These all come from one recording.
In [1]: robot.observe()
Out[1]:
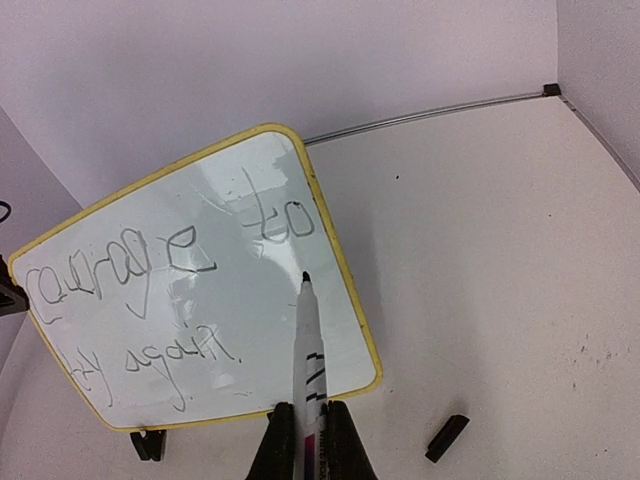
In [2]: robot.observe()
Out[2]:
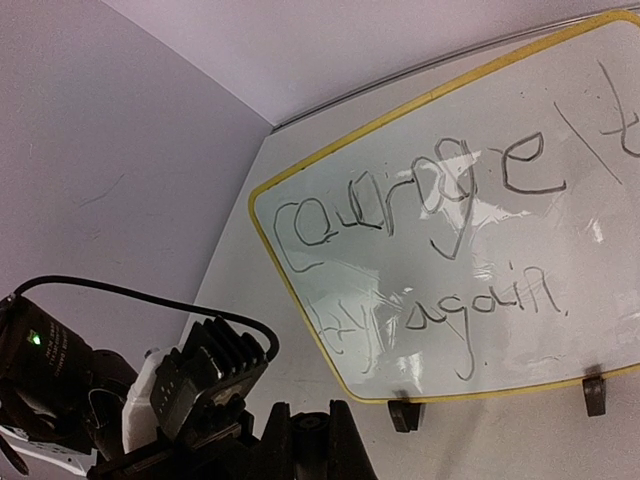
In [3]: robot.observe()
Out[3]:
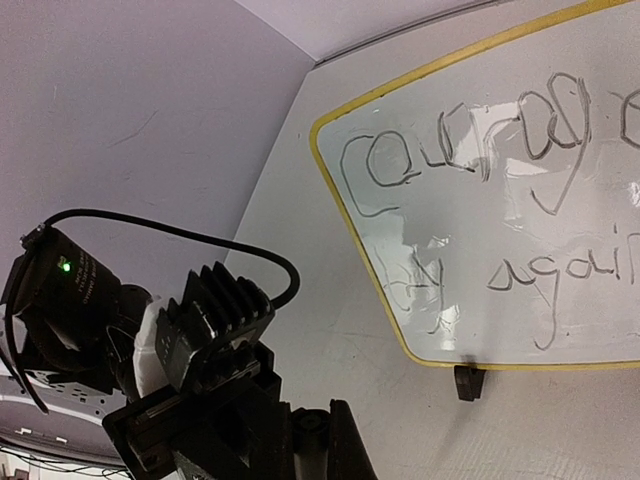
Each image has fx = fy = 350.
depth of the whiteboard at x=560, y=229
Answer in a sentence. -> The depth is 6.0 inches.
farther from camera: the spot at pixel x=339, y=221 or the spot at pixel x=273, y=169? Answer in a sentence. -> The spot at pixel x=273, y=169 is farther.
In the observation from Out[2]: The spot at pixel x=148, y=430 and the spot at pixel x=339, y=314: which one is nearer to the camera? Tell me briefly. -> The spot at pixel x=148, y=430, it seems.
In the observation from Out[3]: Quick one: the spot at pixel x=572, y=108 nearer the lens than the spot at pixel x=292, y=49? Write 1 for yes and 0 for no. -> 1
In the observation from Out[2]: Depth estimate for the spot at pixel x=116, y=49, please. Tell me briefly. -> Maybe 24.2 inches.
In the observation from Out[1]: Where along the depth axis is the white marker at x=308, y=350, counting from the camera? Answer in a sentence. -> The camera is 4.2 inches from the white marker at x=308, y=350.
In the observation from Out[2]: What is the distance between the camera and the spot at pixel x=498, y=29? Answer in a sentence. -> I'd say 16.6 inches.
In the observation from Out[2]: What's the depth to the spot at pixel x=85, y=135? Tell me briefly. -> About 22.8 inches.
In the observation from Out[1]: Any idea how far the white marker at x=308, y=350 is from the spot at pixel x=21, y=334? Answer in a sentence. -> It's about 30.5 inches.
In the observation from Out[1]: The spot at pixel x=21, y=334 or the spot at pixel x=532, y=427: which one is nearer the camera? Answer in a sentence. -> I'd say the spot at pixel x=532, y=427.
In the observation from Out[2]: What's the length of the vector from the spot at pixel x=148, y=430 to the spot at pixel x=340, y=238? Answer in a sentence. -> My estimate is 6.6 inches.
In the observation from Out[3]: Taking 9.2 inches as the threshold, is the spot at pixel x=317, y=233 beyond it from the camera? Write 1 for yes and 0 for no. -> 1
